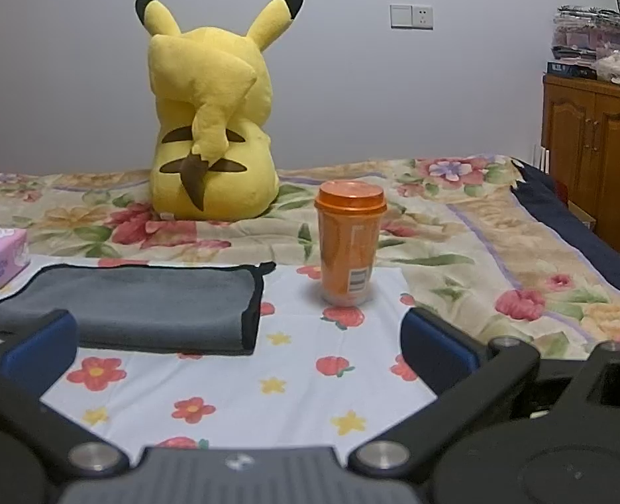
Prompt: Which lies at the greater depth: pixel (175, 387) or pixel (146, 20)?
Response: Pixel (146, 20)

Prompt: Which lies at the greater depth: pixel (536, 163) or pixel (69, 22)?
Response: Pixel (536, 163)

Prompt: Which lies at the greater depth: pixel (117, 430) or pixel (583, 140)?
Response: Pixel (583, 140)

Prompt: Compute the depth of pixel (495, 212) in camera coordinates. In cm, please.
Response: Around 92.1 cm

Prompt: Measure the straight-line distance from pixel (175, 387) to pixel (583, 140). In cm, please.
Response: Around 166.2 cm

